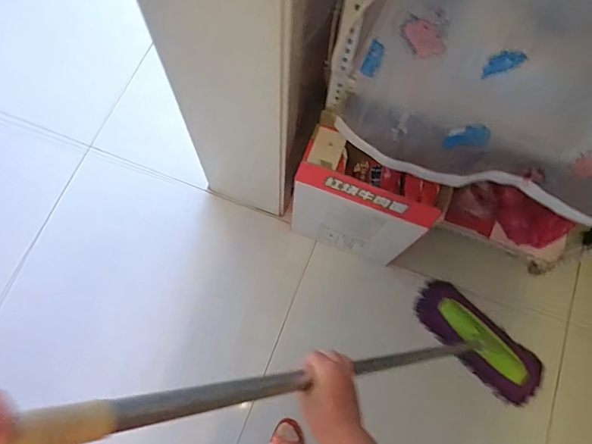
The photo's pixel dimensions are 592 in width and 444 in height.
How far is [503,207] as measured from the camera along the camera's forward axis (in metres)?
1.22

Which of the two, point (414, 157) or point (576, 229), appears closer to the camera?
point (414, 157)

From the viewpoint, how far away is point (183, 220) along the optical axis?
145.0 centimetres

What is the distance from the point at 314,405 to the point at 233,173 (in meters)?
0.88

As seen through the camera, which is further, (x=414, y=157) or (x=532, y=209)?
(x=532, y=209)

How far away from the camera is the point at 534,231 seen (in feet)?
4.00

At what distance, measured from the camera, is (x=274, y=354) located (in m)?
1.26

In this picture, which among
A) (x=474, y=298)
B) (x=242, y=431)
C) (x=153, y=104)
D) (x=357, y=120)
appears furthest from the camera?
(x=153, y=104)

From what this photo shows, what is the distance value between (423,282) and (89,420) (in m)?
1.14

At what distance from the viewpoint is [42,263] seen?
1292mm

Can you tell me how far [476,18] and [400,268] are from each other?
0.78 m

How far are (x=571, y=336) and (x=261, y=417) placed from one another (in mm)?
1081

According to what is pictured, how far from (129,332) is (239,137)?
0.68 meters

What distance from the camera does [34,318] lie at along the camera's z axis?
126.5 cm

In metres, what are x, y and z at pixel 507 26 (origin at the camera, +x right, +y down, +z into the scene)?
(0.318, -0.294, 0.657)

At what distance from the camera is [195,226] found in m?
1.44

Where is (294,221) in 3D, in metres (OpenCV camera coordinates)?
(-0.005, -0.001, 1.275)

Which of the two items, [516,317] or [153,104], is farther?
[153,104]

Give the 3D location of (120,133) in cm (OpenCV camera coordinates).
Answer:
(-57.9, -29.1, 144.0)

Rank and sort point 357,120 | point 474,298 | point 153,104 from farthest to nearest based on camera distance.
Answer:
point 153,104 → point 474,298 → point 357,120

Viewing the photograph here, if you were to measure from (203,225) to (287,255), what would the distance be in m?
0.30

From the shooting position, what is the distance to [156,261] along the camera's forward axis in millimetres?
1409

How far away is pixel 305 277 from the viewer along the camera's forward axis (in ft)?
4.29
